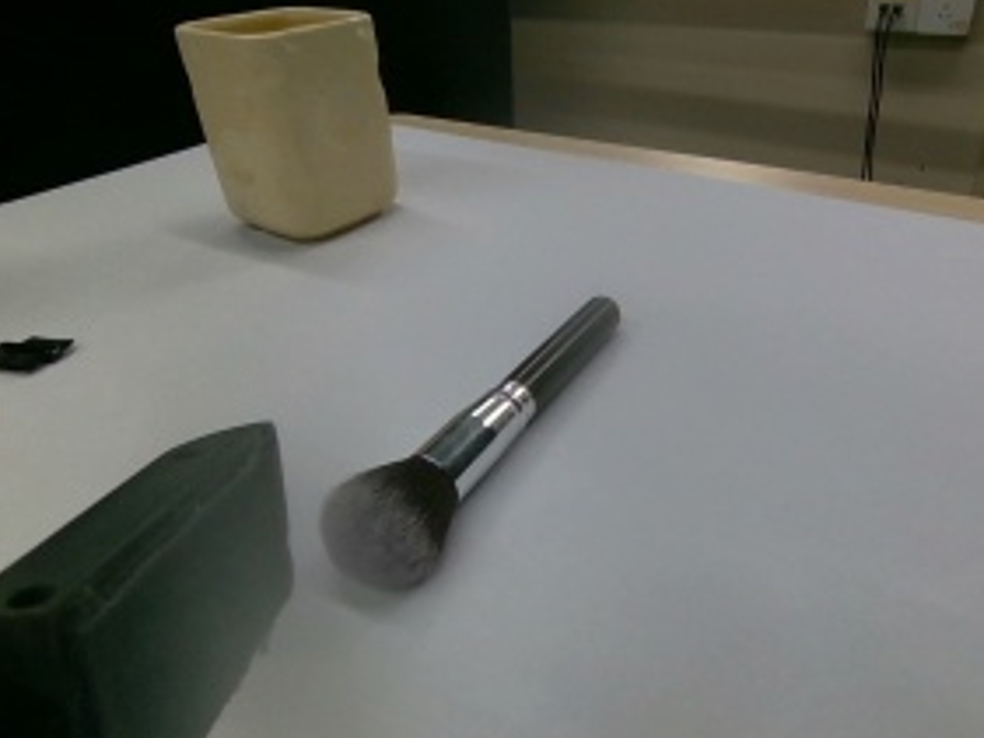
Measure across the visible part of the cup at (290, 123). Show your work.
Real size ≈ 9.8 cm
Opposite edges: (207, 137), (386, 107)
Apparent size = √((386 − 207)² + (137 − 107)²) = 181 px
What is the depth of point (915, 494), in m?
0.234
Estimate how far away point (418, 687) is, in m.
0.186
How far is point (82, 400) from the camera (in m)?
0.300
